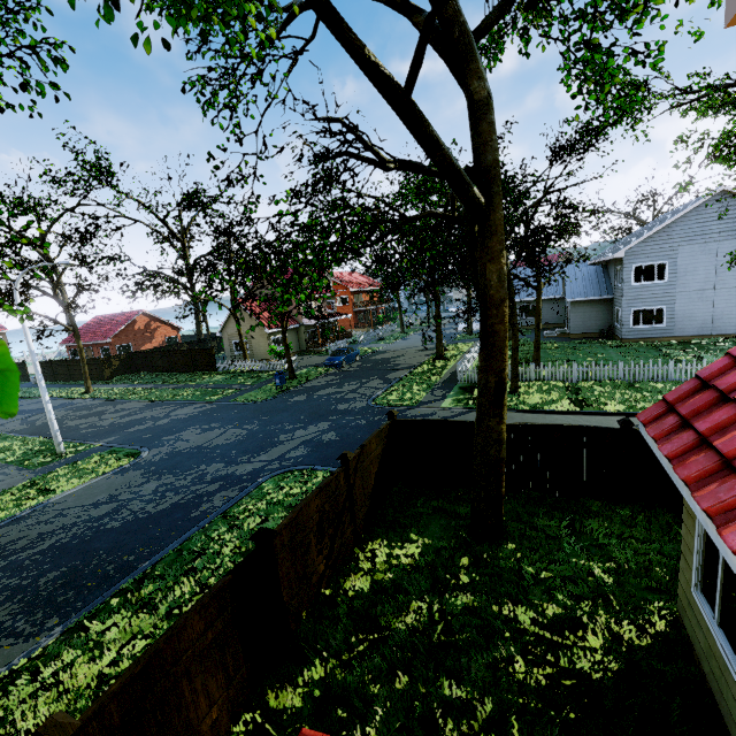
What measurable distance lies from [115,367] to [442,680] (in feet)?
142

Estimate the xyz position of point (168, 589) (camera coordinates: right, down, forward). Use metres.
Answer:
(-4.22, 4.69, 7.79)

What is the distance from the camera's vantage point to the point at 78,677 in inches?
234

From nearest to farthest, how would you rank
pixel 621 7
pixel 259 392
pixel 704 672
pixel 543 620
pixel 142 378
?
pixel 704 672
pixel 543 620
pixel 621 7
pixel 259 392
pixel 142 378

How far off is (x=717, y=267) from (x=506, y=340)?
26381 millimetres

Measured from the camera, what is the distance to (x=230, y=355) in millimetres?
36531

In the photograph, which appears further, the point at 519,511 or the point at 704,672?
the point at 519,511

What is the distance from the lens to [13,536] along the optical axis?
10.8 metres

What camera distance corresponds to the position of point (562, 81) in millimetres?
16406

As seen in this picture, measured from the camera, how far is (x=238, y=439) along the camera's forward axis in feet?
54.8

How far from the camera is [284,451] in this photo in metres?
14.8

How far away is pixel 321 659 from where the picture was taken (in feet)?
19.4

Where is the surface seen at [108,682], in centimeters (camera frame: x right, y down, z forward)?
(-422, 512, 599)

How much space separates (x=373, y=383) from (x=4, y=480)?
18.2 meters

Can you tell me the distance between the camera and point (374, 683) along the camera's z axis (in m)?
5.36

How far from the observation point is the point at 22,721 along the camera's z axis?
5.55 m

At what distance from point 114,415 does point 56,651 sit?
20.2 meters

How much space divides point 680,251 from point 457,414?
2057 centimetres

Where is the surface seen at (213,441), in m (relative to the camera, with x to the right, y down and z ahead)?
(-7.11, 3.36, 16.92)

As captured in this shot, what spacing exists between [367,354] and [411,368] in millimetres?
9551

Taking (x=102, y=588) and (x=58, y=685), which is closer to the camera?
(x=58, y=685)

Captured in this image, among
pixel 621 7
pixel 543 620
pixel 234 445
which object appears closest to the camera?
pixel 543 620

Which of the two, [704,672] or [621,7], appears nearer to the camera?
[704,672]
